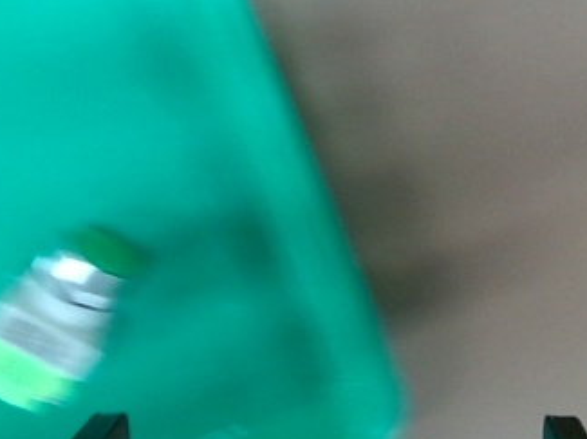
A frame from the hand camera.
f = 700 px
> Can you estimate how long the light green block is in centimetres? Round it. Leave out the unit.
7
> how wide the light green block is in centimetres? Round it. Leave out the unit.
4
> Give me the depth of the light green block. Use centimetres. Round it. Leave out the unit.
24
